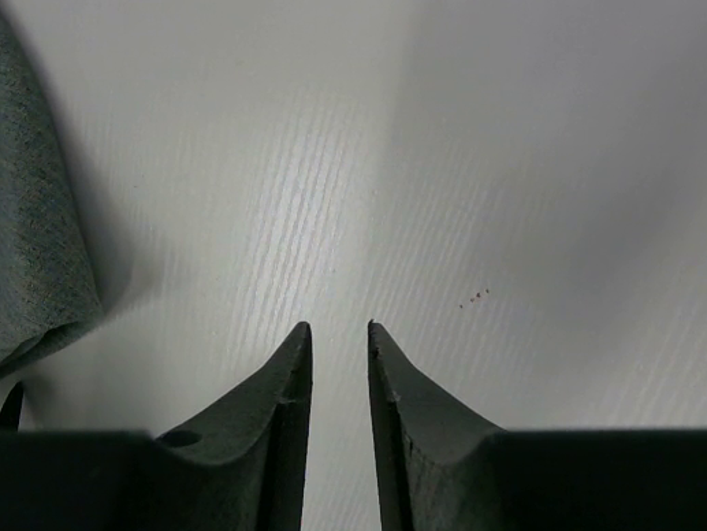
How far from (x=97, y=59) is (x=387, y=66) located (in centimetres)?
13.7

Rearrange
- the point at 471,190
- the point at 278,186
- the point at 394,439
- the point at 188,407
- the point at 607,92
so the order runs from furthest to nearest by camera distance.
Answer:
the point at 188,407, the point at 278,186, the point at 471,190, the point at 607,92, the point at 394,439

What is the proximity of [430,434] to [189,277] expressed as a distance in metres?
0.198

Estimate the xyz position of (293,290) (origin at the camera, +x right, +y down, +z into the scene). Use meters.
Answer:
(-0.027, 0.011, 0.236)

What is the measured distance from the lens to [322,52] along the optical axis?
0.680 ft

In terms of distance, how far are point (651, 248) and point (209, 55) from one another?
0.188m

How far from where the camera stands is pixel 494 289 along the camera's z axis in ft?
0.685

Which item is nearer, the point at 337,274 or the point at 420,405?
the point at 420,405

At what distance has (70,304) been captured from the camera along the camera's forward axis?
0.231m

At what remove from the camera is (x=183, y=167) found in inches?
9.38

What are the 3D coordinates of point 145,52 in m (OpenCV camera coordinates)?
(-0.091, -0.094, 0.231)

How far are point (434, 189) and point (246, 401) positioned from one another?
136 millimetres

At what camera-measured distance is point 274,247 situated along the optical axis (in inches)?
9.21

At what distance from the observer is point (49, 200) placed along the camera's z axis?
239mm

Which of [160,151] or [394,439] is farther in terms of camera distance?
[160,151]

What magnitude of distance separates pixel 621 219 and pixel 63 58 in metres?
0.251

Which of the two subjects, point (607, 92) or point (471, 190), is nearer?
point (607, 92)

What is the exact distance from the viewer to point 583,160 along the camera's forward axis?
188 mm

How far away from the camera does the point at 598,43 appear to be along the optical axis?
0.585 feet

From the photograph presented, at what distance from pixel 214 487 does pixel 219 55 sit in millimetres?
210

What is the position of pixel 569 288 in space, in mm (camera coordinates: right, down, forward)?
(81, 8, 200)

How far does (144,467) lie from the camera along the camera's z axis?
0.108 feet

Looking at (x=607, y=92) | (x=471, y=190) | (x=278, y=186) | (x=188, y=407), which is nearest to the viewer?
(x=607, y=92)
